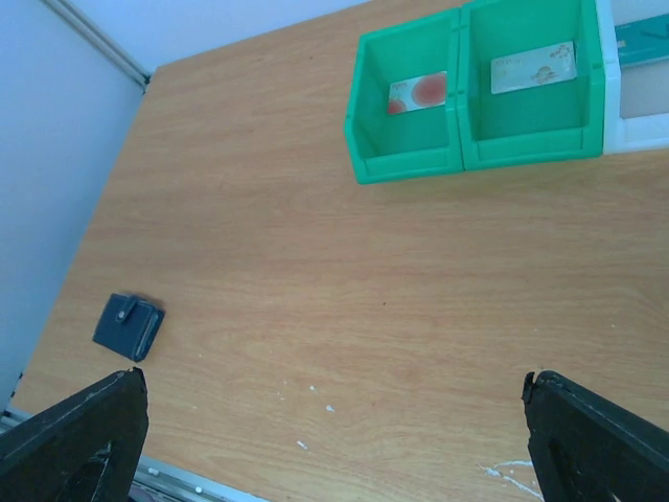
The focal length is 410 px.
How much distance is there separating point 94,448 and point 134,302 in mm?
551

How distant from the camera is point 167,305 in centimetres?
57.2

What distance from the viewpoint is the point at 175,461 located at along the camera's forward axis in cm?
46.7

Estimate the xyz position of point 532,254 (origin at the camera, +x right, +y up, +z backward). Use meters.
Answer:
(0.189, -0.006, -0.384)

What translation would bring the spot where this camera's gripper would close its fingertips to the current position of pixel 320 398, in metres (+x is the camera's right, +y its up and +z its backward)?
(-0.012, -0.121, -0.325)

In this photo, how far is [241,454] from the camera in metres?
0.435

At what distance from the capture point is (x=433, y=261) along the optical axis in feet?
1.395

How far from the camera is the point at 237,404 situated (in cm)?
46.1

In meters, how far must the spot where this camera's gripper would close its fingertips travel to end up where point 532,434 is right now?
0.045

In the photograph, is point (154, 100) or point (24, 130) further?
point (154, 100)

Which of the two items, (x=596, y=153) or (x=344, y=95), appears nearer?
(x=596, y=153)

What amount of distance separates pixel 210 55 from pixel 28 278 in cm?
53.5

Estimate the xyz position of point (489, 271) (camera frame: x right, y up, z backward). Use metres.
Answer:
(0.153, -0.022, -0.395)

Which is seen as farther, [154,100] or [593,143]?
[154,100]

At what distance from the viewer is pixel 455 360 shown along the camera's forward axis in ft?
1.240

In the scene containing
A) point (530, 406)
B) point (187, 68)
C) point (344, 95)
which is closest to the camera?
point (530, 406)

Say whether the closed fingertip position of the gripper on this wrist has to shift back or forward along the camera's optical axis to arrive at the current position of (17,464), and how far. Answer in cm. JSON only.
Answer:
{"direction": "back", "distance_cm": 3.7}

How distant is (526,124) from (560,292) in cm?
18.3

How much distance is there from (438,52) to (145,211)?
1.681ft

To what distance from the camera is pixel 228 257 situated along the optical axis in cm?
55.8

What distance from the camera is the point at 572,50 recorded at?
17.40 inches

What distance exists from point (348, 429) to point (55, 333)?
538mm

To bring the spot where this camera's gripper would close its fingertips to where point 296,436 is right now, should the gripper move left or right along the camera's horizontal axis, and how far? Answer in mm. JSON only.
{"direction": "left", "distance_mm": 36}

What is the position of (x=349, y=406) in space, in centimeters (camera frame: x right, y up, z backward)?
(1.8, -15.6, -40.4)

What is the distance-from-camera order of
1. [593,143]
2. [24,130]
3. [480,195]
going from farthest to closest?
[24,130] → [480,195] → [593,143]

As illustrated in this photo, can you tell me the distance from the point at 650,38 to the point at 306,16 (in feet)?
1.666

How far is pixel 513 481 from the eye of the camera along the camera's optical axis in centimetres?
32.3
